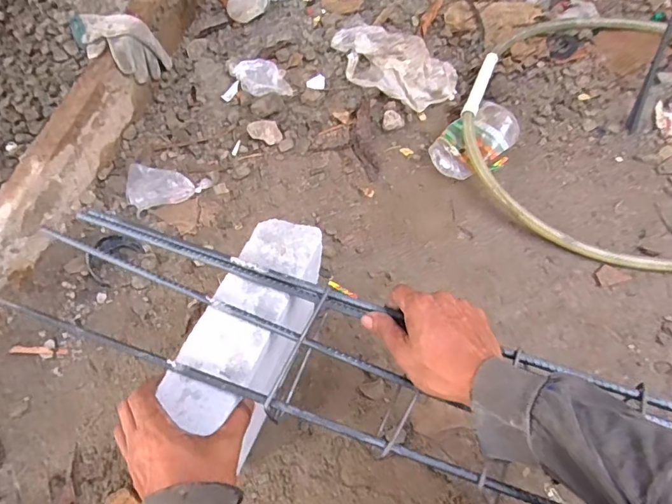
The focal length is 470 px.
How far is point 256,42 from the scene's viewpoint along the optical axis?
1023mm

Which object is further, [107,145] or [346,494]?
[107,145]

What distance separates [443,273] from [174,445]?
1.597ft

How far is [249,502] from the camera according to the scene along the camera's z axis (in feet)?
1.914

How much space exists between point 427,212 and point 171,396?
526mm

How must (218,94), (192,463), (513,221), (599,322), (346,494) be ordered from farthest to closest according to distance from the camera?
(218,94) → (513,221) → (599,322) → (346,494) → (192,463)

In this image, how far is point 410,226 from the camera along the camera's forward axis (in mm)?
792

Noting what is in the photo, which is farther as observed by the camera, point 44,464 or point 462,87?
point 462,87

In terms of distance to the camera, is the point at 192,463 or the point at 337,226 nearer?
the point at 192,463

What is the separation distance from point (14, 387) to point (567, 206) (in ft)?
2.976

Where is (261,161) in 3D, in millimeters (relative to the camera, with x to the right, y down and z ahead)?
(-136, -167, 861)

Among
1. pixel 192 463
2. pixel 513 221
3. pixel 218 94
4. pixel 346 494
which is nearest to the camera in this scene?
pixel 192 463

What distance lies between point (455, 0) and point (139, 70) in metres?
0.721

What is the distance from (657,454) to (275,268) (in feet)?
1.202

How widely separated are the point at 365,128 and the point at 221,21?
0.441 m

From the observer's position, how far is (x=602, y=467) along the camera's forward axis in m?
0.308

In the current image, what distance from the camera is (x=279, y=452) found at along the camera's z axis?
61.4 cm

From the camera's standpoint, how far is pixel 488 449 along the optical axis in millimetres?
380

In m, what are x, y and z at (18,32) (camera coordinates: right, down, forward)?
(-0.605, -0.419, 0.891)

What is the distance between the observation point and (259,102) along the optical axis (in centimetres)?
90.3

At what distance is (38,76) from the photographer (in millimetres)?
814

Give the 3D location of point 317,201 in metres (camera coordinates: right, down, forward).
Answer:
(-0.032, -0.088, 0.818)

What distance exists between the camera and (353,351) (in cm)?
69.7
